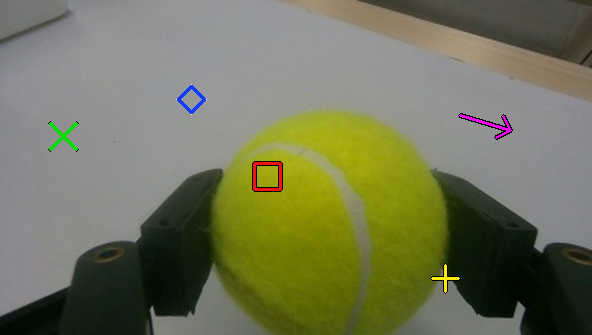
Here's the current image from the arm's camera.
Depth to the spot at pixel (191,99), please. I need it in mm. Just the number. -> 234
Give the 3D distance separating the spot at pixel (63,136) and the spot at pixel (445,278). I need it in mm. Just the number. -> 257
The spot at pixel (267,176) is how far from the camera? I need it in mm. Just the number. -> 71
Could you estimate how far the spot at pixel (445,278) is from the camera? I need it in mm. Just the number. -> 154
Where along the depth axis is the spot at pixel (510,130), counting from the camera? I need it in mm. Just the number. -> 218
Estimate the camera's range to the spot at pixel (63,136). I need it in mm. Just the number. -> 210
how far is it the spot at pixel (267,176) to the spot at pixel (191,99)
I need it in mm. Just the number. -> 186
